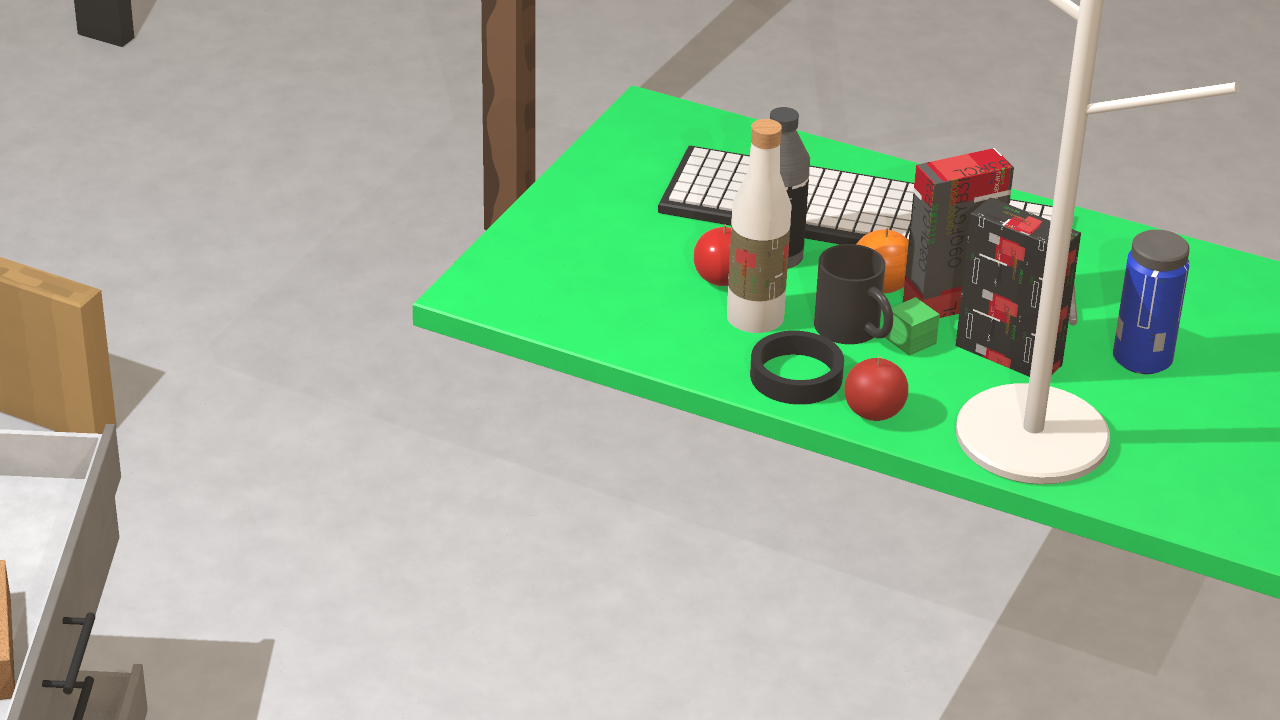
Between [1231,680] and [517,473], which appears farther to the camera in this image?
[517,473]

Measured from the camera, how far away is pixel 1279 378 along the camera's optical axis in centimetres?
277.9

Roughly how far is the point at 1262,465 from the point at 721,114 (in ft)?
2.701

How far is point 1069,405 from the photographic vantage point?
2.710 metres

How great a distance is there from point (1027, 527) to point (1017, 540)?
0.116ft

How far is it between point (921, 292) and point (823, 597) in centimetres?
114.8

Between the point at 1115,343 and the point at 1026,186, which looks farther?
the point at 1026,186

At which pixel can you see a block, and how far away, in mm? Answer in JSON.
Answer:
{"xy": [913, 326], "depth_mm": 2775}

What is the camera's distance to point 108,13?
16.668 ft

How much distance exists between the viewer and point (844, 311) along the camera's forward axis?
2.786 metres

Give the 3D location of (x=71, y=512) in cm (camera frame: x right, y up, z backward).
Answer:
(-70.1, -18.8, -335.9)

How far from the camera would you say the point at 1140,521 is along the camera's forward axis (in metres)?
2.588

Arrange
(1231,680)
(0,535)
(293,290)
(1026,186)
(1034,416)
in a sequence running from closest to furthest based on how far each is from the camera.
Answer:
(1034,416)
(0,535)
(1231,680)
(293,290)
(1026,186)

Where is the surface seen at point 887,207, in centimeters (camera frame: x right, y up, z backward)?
(27.2, 16.8, -299.3)

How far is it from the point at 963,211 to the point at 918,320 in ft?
0.394

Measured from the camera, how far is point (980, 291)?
2755 mm

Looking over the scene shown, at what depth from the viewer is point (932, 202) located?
275.5cm

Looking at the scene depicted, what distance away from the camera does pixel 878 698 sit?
3.729 m
